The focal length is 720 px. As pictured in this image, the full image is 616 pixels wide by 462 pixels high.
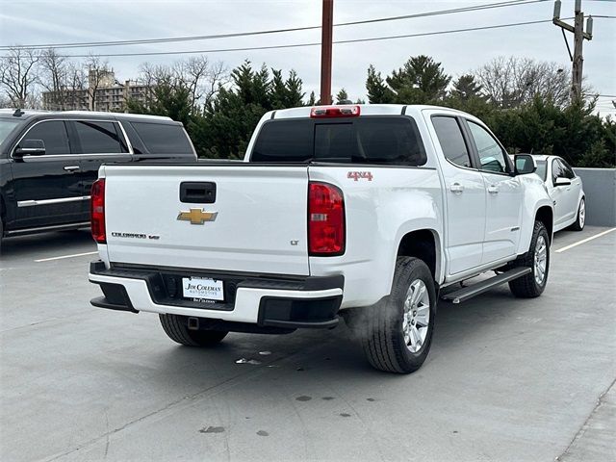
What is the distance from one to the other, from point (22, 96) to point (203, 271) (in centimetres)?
5796

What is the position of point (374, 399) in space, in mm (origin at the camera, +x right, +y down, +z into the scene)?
(444, 1122, 4777)

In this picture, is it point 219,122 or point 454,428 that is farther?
point 219,122

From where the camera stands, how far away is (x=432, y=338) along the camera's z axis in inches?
240

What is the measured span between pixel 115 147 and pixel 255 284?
813 cm

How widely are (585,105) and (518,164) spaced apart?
46.7 ft

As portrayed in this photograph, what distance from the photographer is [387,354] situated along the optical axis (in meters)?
5.05

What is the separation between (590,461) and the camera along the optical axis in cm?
385

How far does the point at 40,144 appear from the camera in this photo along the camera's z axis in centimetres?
1049

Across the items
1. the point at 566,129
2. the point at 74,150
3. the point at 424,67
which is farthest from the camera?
the point at 424,67

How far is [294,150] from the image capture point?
20.9 ft

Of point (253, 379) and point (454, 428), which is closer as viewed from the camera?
point (454, 428)

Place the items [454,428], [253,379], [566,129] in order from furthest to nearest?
1. [566,129]
2. [253,379]
3. [454,428]

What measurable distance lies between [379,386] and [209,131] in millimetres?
19460

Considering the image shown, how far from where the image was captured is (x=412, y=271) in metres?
5.17

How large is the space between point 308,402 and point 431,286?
4.58ft

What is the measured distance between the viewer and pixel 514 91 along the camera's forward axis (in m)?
61.6

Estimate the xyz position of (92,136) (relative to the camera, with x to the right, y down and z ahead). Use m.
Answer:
(-3.46, -1.53, 11.58)

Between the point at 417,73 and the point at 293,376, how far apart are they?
4259cm

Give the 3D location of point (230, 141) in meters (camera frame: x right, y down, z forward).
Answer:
(-2.53, -2.91, 23.52)

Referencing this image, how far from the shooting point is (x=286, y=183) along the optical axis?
4.43m

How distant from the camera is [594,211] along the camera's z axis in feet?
54.3

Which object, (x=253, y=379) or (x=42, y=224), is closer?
(x=253, y=379)
